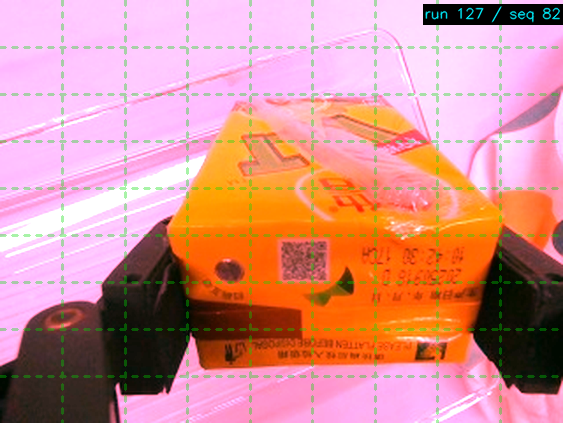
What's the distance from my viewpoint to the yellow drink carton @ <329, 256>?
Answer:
That's 0.074m.
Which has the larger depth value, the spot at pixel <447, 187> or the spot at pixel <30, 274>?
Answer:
I'd go with the spot at pixel <30, 274>.
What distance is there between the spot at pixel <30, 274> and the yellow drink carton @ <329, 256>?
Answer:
Close to 0.195m.
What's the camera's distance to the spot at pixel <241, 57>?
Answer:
Somewhere near 0.218m.
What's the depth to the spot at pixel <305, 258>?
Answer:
Estimated at 0.075m.
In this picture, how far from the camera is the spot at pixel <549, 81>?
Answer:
Around 0.248m.
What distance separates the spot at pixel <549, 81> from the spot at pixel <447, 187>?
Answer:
I'd say 0.234m.
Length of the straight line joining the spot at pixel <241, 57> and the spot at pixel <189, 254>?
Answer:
Close to 0.172m.
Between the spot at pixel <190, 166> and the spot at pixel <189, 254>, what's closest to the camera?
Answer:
It looks like the spot at pixel <189, 254> is nearer.
